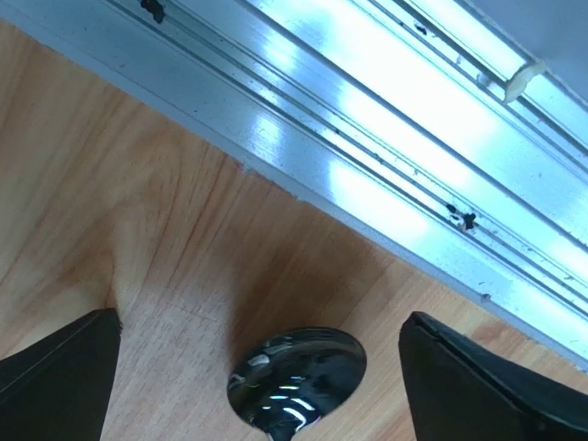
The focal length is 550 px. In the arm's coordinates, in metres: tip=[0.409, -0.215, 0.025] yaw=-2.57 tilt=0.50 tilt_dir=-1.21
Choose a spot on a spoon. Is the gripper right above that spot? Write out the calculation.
Spoon: at (296, 376)
Where the gripper would land: (253, 311)
Offset right in the picture ≈ 0.011 m
Offset up in the picture ≈ -0.018 m
Picture right, in the arm's axes = (cos(yaw), sin(yaw)) = (cos(-2.57), sin(-2.57)) = (-0.841, -0.541)
Picture up, in the arm's axes = (-sin(yaw), cos(yaw)) = (0.541, -0.841)
Move = offset right * picture right + offset up * picture up = 0.011 * (-0.841, -0.541) + (-0.018) * (0.541, -0.841) = (-0.019, 0.009) m
New position = tip + move = (0.409, -0.215) + (-0.019, 0.009) = (0.390, -0.206) m
Length of the move = sqrt((-0.019)^2 + 0.009^2) = 0.021 m
Lined up (within 0.02 m)? 0.021 >= 0.02, so no
